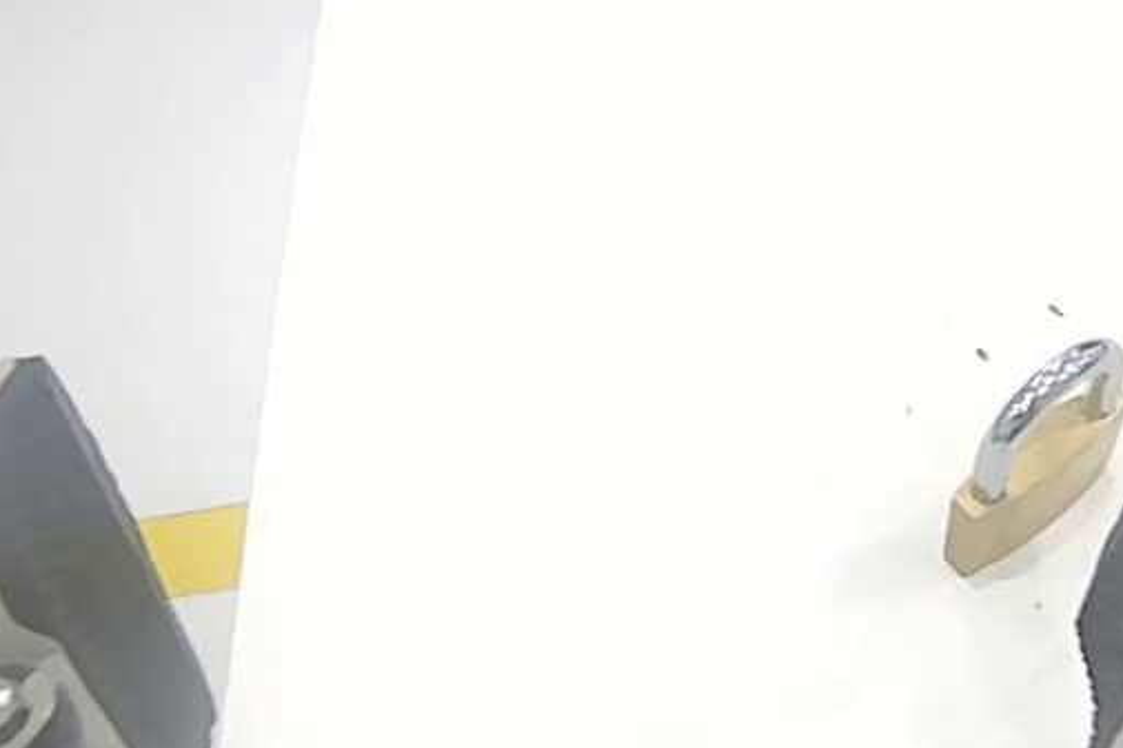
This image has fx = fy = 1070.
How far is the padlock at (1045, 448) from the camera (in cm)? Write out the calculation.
Real span ≈ 5.9 cm
Endpoints: (954, 570), (1122, 347)
Apparent span = √((1122 − 954)² + (570 − 347)²) = 279 px
Distance from the camera = focal length × real span / apparent span = 1070 × 5.9 / 279 = 22.6 cm
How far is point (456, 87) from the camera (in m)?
0.367
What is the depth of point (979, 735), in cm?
22.4
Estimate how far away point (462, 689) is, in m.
0.254
